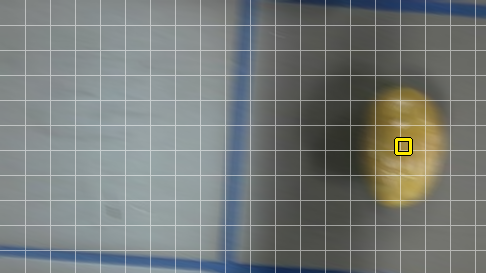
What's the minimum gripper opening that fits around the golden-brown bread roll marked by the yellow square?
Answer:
About 6.0 centimeters, judging by the image.
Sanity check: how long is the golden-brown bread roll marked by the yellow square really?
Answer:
I'd guess 9.2 centimeters.
